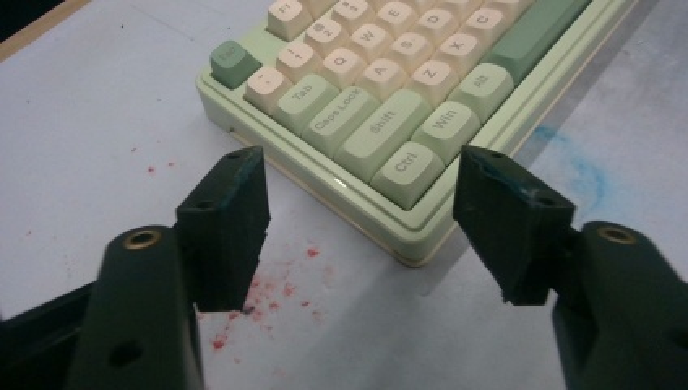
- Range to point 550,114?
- The z-distance from the camera to point 550,114 is 155 mm.
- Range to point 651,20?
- The z-distance from the camera to point 651,20 is 168 mm.
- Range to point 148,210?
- The z-distance from the camera to point 148,210 is 178 mm.
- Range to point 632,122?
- The z-distance from the camera to point 632,122 is 144 mm.
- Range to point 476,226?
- The z-distance from the camera to point 476,226 is 97 mm.
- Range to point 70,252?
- The z-distance from the camera to point 70,252 is 174 mm.
